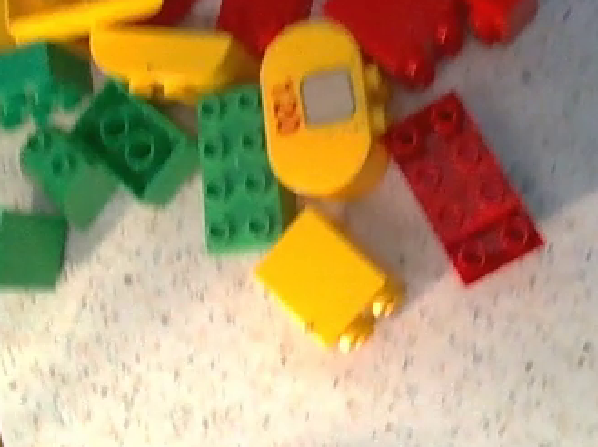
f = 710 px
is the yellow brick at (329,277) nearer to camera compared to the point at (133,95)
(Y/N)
Y

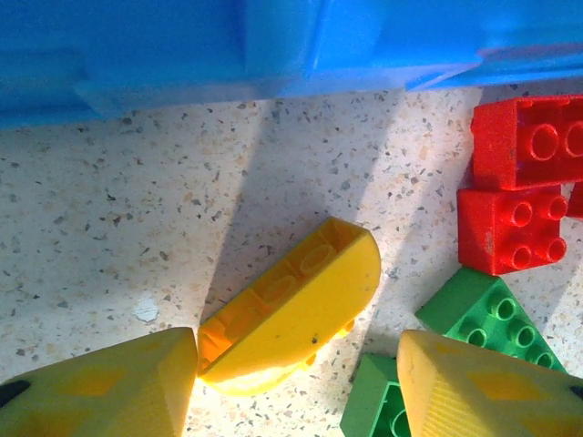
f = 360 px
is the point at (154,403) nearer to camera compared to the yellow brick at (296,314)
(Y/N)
Y

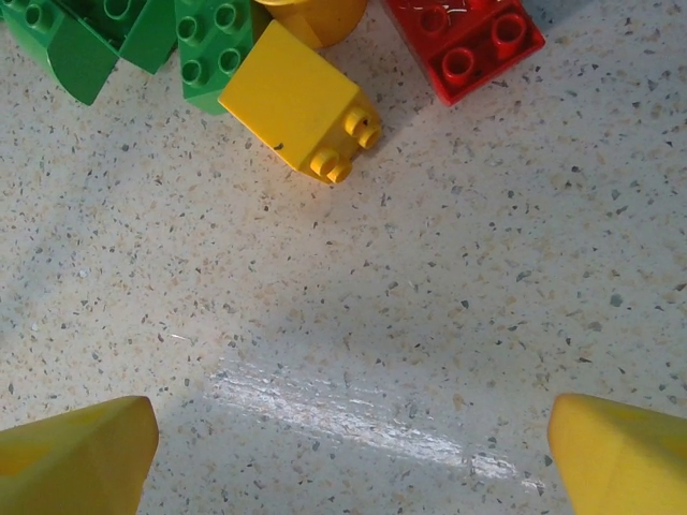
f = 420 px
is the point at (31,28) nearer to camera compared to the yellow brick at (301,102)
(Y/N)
N

